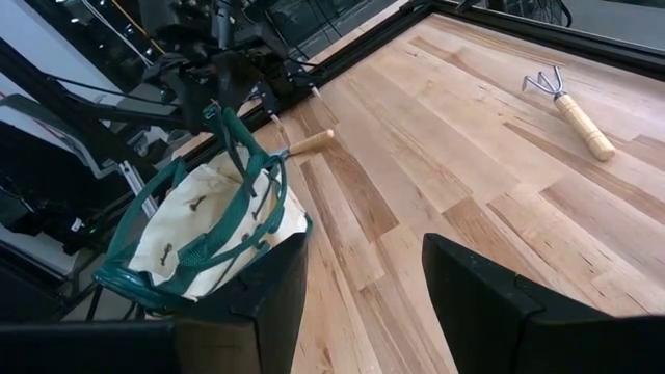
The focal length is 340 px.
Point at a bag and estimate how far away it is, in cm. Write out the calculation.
Pixel: (230, 213)
Opposite edges: (144, 306), (271, 156)
Size in the image = √((271 - 144)² + (306 - 156)²) = 197 px
True size ≈ 19.1 cm
Depth = focal length × true size / size in the image = 340 × 19.1 / 197 = 33.0 cm
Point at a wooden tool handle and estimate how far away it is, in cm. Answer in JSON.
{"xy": [599, 144], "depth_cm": 33.1}
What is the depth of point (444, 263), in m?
0.088
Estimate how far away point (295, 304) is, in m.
0.086
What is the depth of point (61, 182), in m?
2.845
